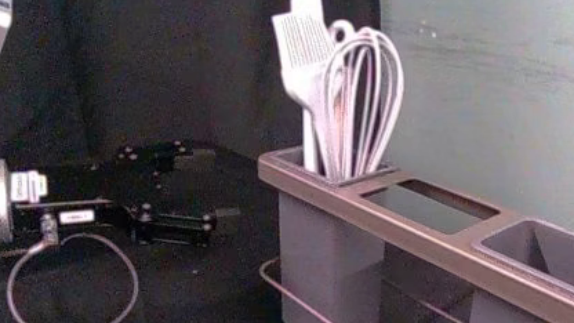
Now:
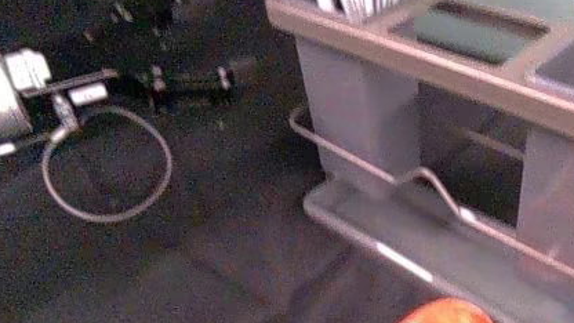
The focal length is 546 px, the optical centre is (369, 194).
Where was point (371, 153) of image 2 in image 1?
[331, 307]
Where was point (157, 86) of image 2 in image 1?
[143, 218]
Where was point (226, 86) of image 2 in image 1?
[207, 228]
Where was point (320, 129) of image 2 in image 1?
[287, 279]
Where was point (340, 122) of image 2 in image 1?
[306, 274]
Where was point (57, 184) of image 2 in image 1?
[18, 300]
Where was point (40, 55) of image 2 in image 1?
[43, 176]
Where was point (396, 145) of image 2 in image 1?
[356, 304]
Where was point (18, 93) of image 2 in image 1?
[11, 203]
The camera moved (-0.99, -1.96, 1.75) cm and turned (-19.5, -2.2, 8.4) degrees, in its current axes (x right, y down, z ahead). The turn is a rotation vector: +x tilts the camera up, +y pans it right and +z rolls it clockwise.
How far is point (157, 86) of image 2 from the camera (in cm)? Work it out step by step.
In image 1: (143, 218)
Lens distortion: small
Without the rotation = (143, 218) rotated by (19.5, 2.2, -8.4) degrees = (152, 62)
Shift in y = 62 - 86 = -24 px
Pixels from centre = 62 - 194 = -132 px
Depth = (focal length * move down - pixels from centre * move ahead) / shift = (546 * (-1.96) - (-132) * 1.75) / (-24) = (-1070.16 - (-231)) / (-24) = -839.16 / (-24) = 35.0 cm
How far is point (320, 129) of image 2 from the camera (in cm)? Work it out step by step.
In image 1: (287, 279)
Lens distortion: small
Without the rotation = (287, 279) rotated by (19.5, 2.2, -8.4) degrees = (308, 102)
Shift in y = 102 - 129 = -27 px
Pixels from centre = 102 - 194 = -92 px
Depth = (focal length * move down - pixels from centre * move ahead) / shift = (546 * (-1.96) - (-92) * 1.75) / (-27) = (-1070.16 - (-161)) / (-27) = -909.16 / (-27) = 33.7 cm
